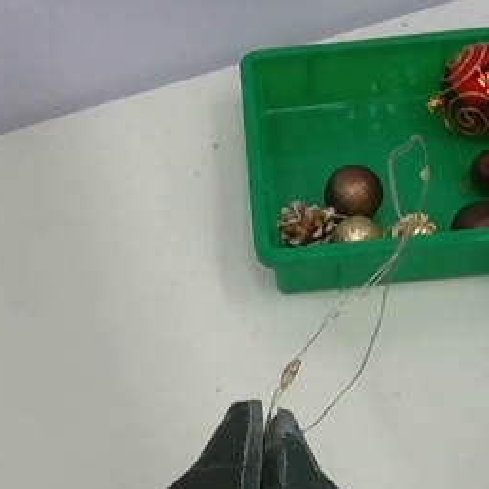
[request] If the robot clears objects from right to left in the image, which does it pick first, the brown ball seen at x=353, y=188 or the red ornament seen at x=476, y=103?
[reply] the red ornament
[request] To move the red ornament seen at x=476, y=103 closer to the middle of the picture, which way would it have to go, left or right?
[reply] left
